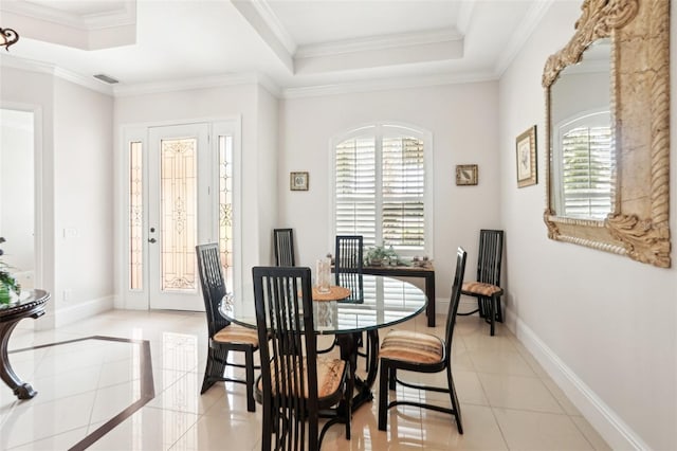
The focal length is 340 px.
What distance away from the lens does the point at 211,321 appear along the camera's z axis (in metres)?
2.47

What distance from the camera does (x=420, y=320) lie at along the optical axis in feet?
13.6

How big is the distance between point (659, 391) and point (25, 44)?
223 inches

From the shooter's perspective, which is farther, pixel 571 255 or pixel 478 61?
pixel 478 61

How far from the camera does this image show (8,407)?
2311 mm

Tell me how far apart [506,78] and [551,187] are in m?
1.96

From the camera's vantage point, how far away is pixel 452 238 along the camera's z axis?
173 inches

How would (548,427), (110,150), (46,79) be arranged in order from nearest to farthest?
1. (548,427)
2. (46,79)
3. (110,150)

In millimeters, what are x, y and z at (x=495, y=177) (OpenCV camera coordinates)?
(1991, -610, 4281)

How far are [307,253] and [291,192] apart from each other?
90 centimetres

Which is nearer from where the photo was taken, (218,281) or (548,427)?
(548,427)

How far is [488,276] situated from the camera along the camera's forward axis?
4.06 m

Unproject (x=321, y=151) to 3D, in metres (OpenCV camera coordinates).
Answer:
(-0.24, -1.03, 4.73)

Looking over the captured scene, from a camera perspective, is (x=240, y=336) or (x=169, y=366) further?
(x=169, y=366)

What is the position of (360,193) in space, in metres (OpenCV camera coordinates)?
(0.30, -0.44, 4.63)

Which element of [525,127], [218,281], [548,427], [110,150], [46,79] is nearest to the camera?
[548,427]

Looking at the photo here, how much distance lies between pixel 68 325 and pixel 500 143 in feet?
18.7

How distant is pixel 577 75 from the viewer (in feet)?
7.27

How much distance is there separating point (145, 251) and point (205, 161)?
5.02 feet

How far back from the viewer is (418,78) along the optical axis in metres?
4.37

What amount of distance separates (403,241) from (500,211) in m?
1.27

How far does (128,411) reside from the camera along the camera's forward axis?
7.47ft

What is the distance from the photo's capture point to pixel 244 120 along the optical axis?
4297 millimetres
